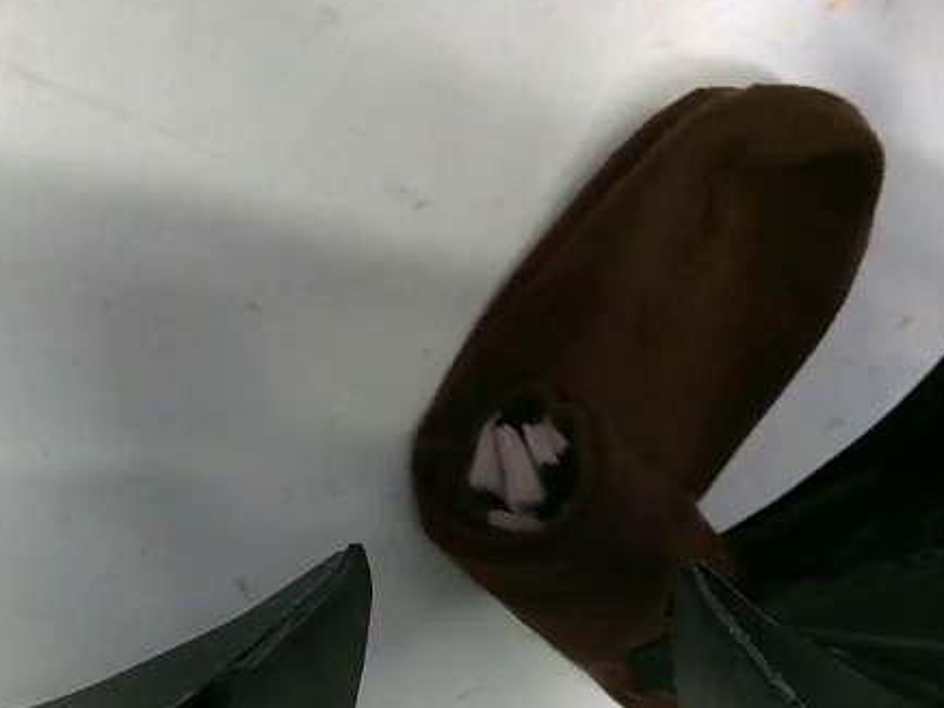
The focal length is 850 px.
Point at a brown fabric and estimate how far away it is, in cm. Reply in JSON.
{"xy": [683, 286], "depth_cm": 19.3}
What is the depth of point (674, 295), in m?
0.192
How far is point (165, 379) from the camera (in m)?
0.138
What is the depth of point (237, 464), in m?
0.149
